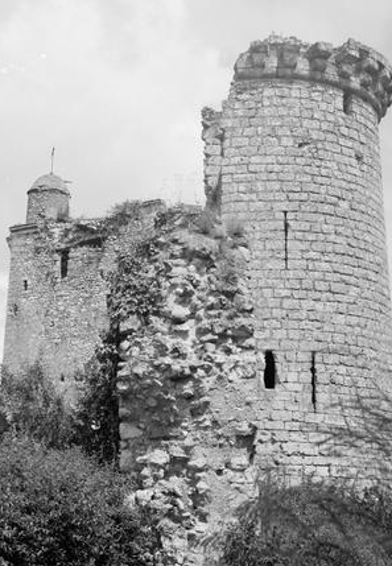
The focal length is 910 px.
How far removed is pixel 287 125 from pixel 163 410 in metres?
6.43

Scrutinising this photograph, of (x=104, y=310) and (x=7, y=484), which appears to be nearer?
(x=7, y=484)

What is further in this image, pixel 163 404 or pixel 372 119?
pixel 372 119

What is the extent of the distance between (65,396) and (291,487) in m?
14.9

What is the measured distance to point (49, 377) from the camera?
26448 mm

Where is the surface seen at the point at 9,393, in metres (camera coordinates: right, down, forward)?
(-4.86, 2.89, 23.90)

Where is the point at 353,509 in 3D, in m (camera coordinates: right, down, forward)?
(0.99, 1.43, 5.78)

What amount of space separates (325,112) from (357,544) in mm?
10374

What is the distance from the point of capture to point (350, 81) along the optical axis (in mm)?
15464

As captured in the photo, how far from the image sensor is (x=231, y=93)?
15080mm

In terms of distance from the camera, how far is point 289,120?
1489 cm

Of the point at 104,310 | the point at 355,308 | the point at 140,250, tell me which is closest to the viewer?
the point at 140,250

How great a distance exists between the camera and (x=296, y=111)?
14980 mm

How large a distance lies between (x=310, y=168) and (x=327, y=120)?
0.97 metres

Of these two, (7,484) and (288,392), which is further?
(288,392)

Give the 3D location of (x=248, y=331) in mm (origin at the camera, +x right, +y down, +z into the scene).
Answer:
(601, 556, 10420)

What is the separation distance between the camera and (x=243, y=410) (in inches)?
399

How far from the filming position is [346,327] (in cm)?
1415

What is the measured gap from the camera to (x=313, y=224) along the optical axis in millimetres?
14413

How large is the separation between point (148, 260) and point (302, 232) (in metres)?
3.96

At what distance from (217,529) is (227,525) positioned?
0.39 ft

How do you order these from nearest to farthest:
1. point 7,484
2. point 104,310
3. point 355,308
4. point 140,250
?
point 7,484
point 140,250
point 355,308
point 104,310

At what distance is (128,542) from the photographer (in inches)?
381
